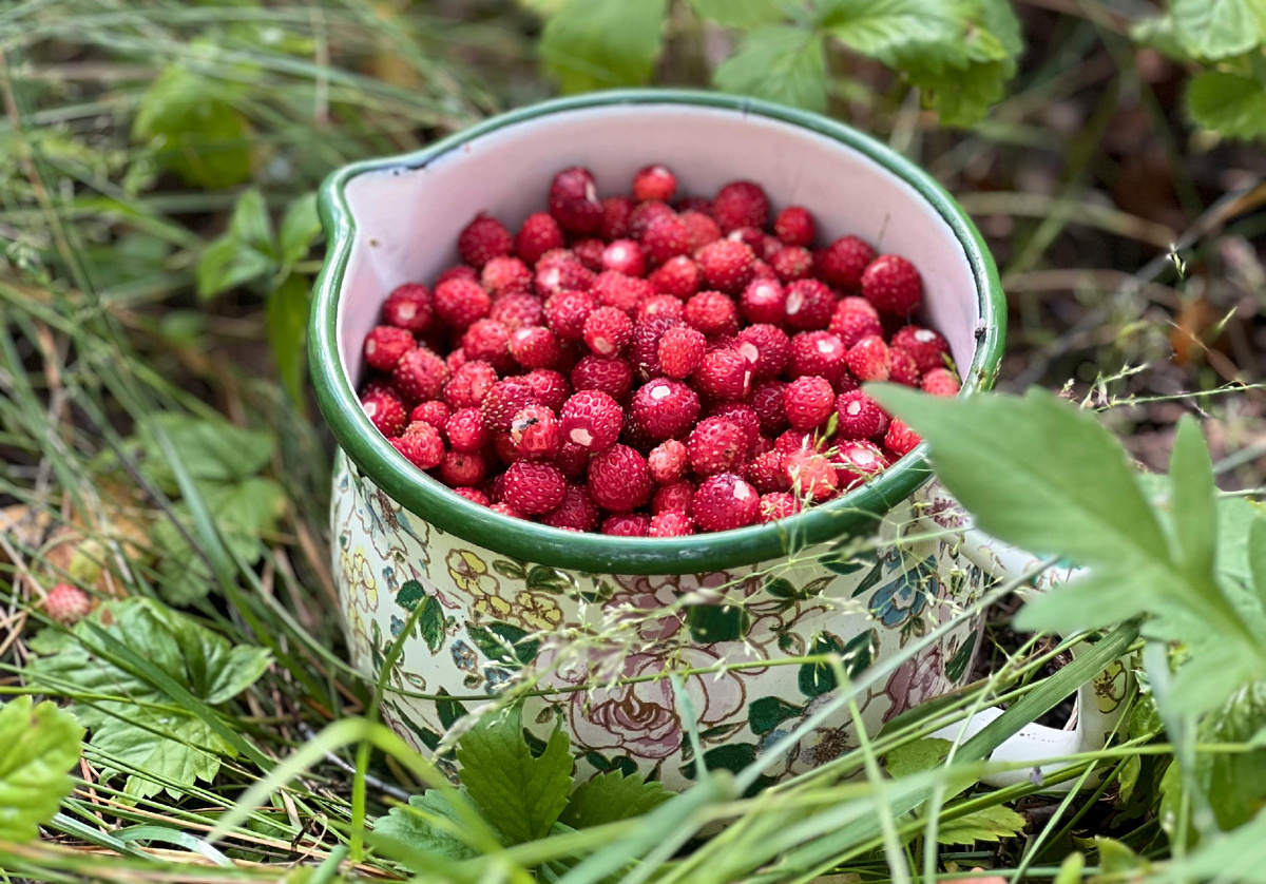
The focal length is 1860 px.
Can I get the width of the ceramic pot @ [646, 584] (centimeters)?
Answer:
Looks like 11.7 centimeters.
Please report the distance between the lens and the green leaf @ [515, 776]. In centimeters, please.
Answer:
It's about 30.6 centimeters away.
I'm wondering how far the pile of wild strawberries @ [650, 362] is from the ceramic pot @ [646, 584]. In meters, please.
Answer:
That's roughly 0.053 meters.
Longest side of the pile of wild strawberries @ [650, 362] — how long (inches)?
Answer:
It comes to about 4.1 inches.
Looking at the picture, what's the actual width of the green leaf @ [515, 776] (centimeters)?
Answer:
Maybe 1.9 centimeters.
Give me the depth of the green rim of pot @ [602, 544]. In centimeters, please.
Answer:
It's about 28.2 centimeters away.
